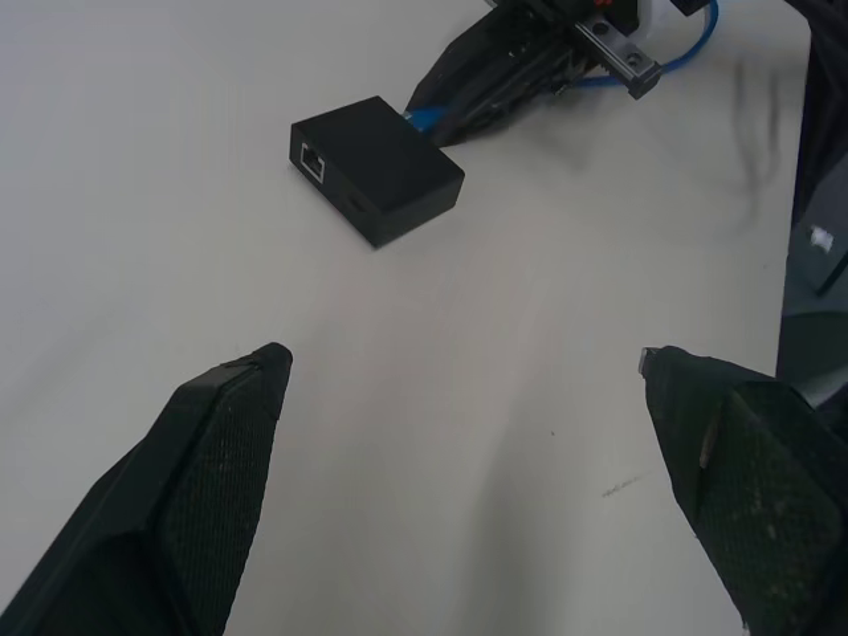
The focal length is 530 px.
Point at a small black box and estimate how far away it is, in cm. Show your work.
Pixel: (361, 153)
Opposite edges: (323, 114), (429, 219)
Size in the image = sqrt((429 - 323)^2 + (219 - 114)^2) = 149 px
Actual size: about 5.8 cm
Distance from the camera = focal length * actual size / size in the image = 530 * 5.8 / 149 = 20.6 cm
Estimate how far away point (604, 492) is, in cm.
16.6
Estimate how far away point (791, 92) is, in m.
0.346
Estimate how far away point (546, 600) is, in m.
0.145
